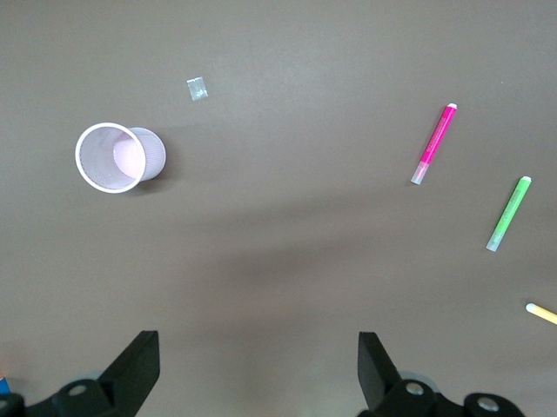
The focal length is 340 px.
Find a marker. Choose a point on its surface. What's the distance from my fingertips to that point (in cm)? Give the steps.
Where the fingertips would meet: at (260, 339), depth ≈ 16.4 cm
Marker: at (439, 132), depth ≈ 51.5 cm
Ahead = object depth - fingertip depth = 51.5 - 16.4 = 35.1 cm
Right of the fingertips ≈ 25.4 cm
Down from the fingertips ≈ -18.5 cm
Straight-line distance = √(ahead² + right² + down²) = √(35.1² + 25.4² + (-18.5)²) = 47.1 cm
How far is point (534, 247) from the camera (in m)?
0.564
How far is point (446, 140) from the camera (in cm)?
52.6
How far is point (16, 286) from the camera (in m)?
0.566
